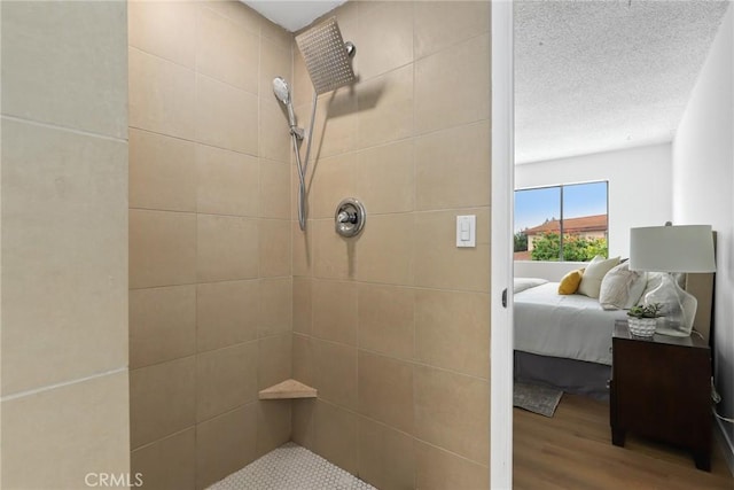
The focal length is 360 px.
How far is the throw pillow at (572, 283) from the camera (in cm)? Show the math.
Opposite edges: (583, 268), (558, 294)
Physical size ≈ 33.9 cm
Apparent size = √((583 - 558)² + (294 - 268)²) = 36 px
Distance = focal length × physical size / apparent size = 360 × 33.9 / 36 = 339.0 cm
